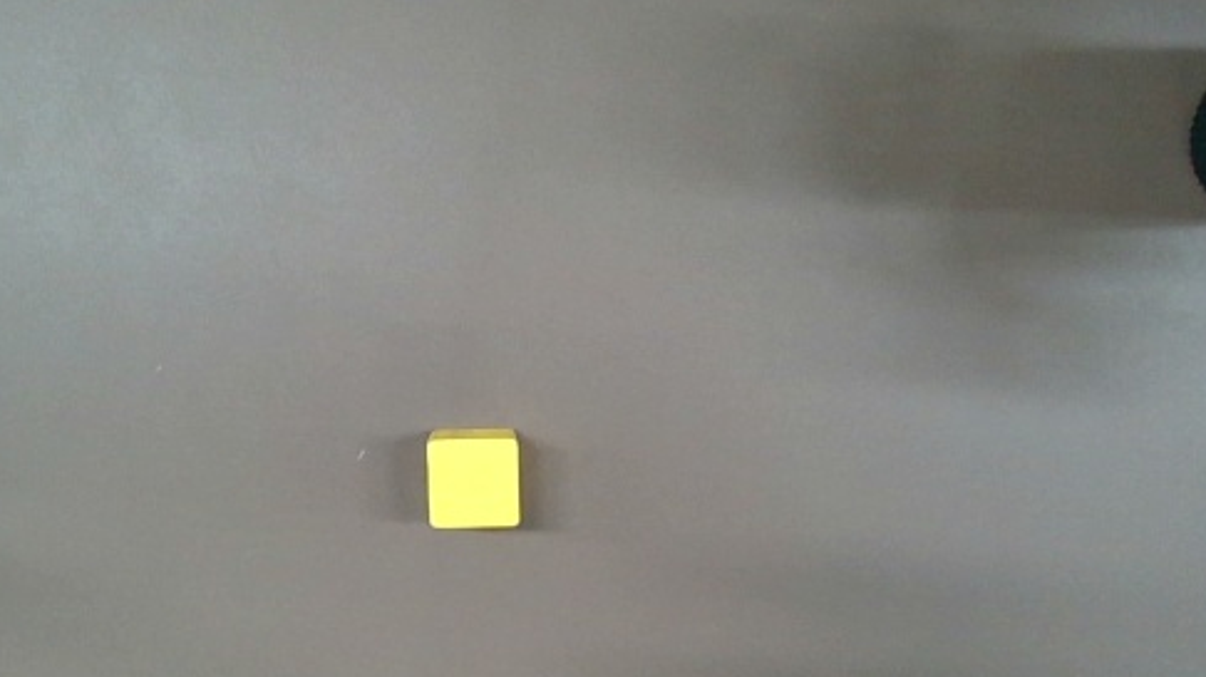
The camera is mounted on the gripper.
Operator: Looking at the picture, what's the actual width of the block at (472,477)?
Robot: Looks like 5.2 centimeters.
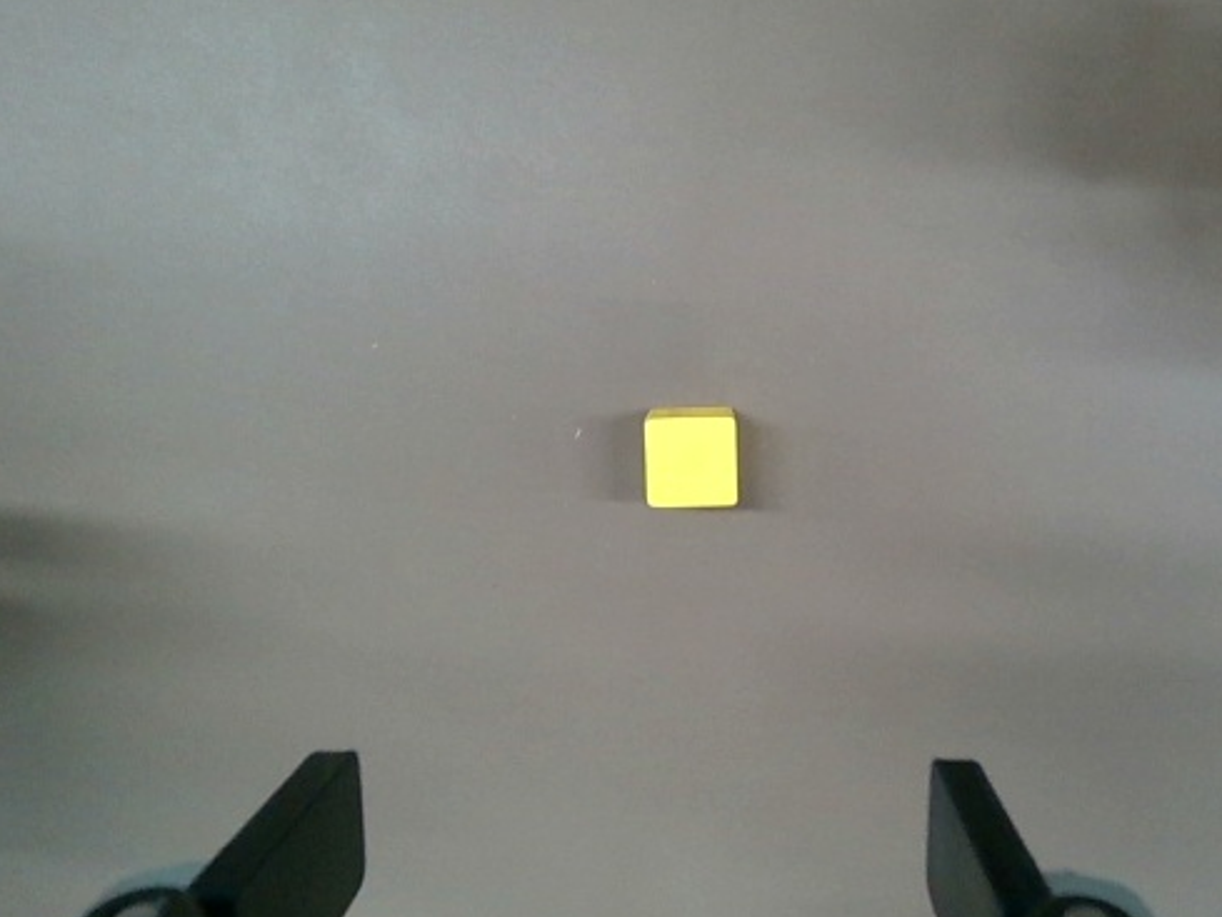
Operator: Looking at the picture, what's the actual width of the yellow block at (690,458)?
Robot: Looks like 5.0 centimeters.
